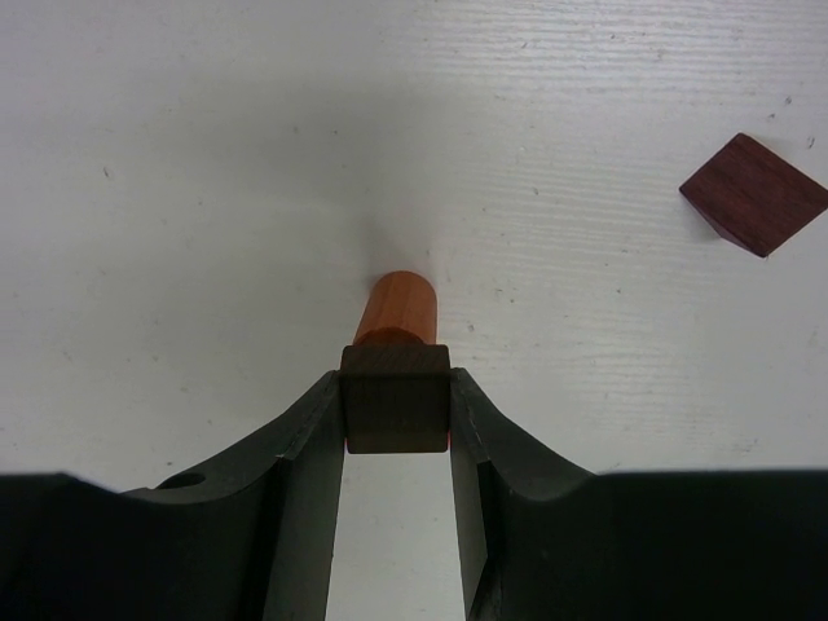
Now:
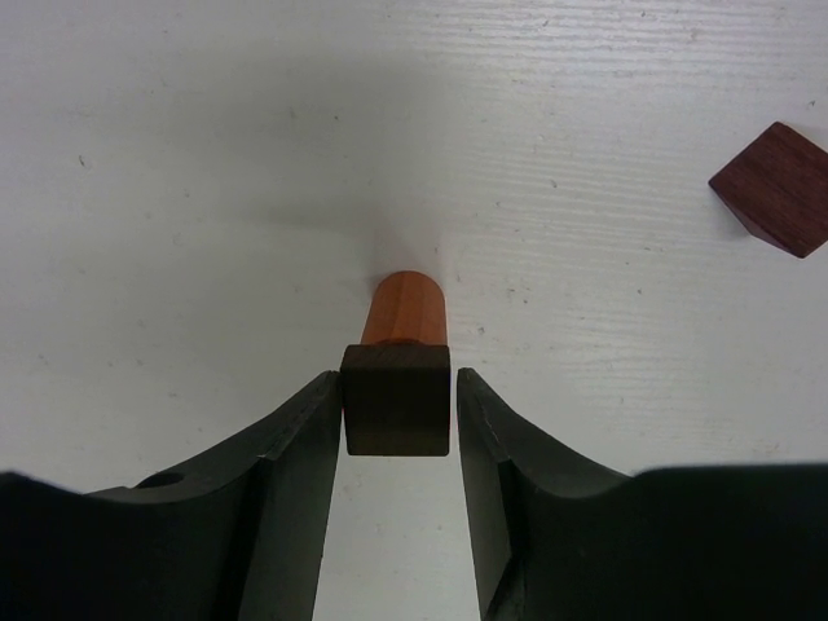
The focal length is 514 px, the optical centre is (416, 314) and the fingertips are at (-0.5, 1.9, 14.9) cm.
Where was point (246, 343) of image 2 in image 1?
[252, 340]
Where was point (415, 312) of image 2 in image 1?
[409, 312]
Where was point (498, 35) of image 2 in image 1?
[481, 57]
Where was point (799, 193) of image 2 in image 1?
[760, 198]
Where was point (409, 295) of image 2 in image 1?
[403, 295]
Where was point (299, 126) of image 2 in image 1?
[301, 139]
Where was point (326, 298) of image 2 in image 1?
[326, 297]
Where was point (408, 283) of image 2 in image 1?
[402, 284]
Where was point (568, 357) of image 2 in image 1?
[553, 354]
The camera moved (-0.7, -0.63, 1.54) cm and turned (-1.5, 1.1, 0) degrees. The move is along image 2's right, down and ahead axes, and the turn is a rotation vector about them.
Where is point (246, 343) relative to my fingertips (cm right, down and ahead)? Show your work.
Same point in image 1: (252, 340)
Lens distortion: small
Corrected for the turn = (252, 340) rotated by (1.5, -1.1, 0) degrees = (241, 327)
Disparity in y = 327 − 343 = -16 px
Pixels from centre = 327 − 314 = 13 px
Depth = (focal length × move down − pixels from centre × move ahead) ÷ disparity = (514 × (-0.63) − 13 × 1.54) ÷ (-16) = (-323.82 − 20.02) ÷ (-16) = -343.84 ÷ (-16) = 21.5 cm
Right of the camera = (x − centre x) × depth ÷ focal length = (246 − 416) × 21.5 ÷ 514 = -7.1 cm
Down from the camera = (y − centre y) × depth ÷ focal length = (343 − 314) × 21.5 ÷ 514 = 1.2 cm
From the fingertips = (right, down, depth) − fingertips = (-7.1, 1.2, 21.5) − (-0.5, 1.9, 14.9) = (-6.6, -0.7, 6.6) cm
If I closed now, would that point be between the fingertips? no
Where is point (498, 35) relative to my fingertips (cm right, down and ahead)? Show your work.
Same point in image 1: (481, 57)
Lens distortion: small
Corrected for the turn = (481, 57) rotated by (1.5, -1.1, 0) degrees = (472, 41)
Disparity in x = 472 − 498 = -26 px
Pixels from centre = 472 − 416 = 56 px
Depth = (focal length × move right − pixels from centre × move ahead) ÷ disparity = (514 × (-0.7) − 56 × 1.54) ÷ (-26) = (-359.8 − 86.24) ÷ (-26) = -446.04 ÷ (-26) = 17.2 cm
Right of the camera = (x − centre x) × depth ÷ focal length = (498 − 416) × 17.2 ÷ 514 = 2.7 cm
Down from the camera = (y − centre y) × depth ÷ focal length = (35 − 314) × 17.2 ÷ 514 = -9.3 cm
From the fingertips = (right, down, depth) − fingertips = (2.7, -9.3, 17.2) − (-0.5, 1.9, 14.9) = (3.2, -11.2, 2.3) cm
If I closed now, would that point be between the fingertips? no
